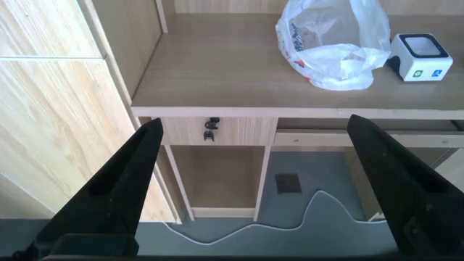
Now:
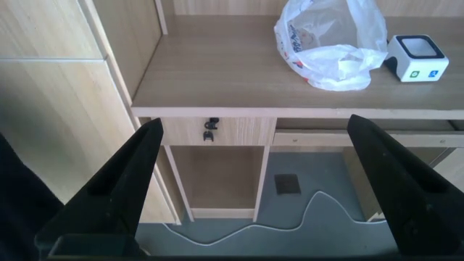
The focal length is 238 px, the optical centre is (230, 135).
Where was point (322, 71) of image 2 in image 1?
[324, 70]
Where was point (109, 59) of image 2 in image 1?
[109, 58]
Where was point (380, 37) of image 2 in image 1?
[383, 36]
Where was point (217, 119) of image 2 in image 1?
[218, 119]
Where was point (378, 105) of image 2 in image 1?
[381, 105]
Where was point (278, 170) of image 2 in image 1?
[279, 169]
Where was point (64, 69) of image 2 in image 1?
[63, 69]
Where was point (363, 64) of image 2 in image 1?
[366, 64]
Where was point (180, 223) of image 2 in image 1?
[180, 222]
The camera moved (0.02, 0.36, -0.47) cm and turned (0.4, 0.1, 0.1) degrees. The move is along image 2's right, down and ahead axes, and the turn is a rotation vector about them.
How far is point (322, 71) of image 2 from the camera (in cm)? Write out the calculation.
Same point in image 1: (324, 70)
Lens distortion: small
Without the rotation = (324, 70) rotated by (-0.4, -0.1, -0.1) degrees = (323, 72)
Parallax in x = 323 - 322 = 1 px, too small to triangulate
Estimated depth ≈ 50.1 cm
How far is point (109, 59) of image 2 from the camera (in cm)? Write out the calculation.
Same point in image 1: (109, 58)
Lens distortion: small
Without the rotation = (109, 58) rotated by (-0.4, -0.1, -0.1) degrees = (109, 60)
Parallax in y = 60 - 59 = 1 px, too small to triangulate
Estimated depth ≈ 43.8 cm
